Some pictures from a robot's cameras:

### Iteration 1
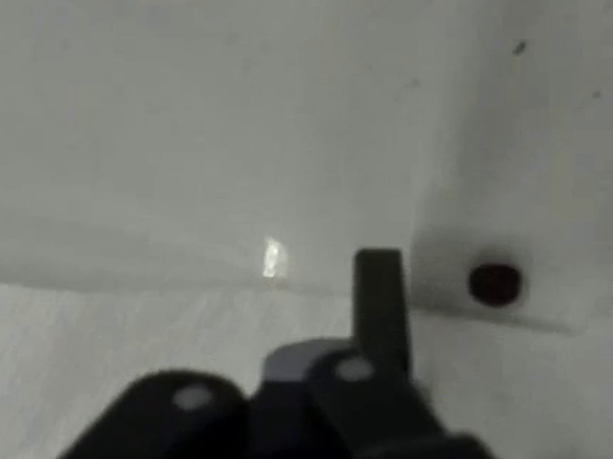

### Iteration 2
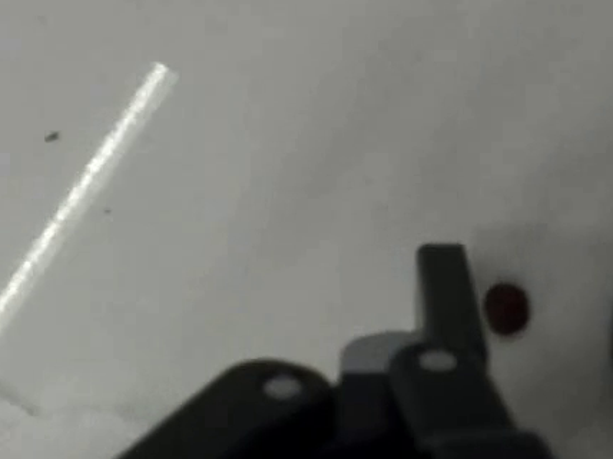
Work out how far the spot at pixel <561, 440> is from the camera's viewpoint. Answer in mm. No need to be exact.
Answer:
194 mm
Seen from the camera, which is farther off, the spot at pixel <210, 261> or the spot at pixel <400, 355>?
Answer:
the spot at pixel <210, 261>
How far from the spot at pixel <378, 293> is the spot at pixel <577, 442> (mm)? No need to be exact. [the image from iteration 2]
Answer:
48 mm
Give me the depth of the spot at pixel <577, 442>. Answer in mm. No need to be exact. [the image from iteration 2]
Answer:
194 mm
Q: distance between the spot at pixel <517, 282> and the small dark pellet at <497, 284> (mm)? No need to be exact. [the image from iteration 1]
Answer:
4 mm
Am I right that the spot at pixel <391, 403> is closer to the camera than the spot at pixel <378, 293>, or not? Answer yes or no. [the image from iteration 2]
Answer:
yes
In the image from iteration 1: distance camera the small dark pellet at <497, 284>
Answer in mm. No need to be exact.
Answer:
181 mm
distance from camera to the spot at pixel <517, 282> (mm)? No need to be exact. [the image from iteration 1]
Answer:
181 mm
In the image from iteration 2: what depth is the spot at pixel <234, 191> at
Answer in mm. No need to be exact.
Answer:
179 mm
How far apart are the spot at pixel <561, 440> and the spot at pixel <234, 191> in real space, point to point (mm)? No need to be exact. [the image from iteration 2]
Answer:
77 mm
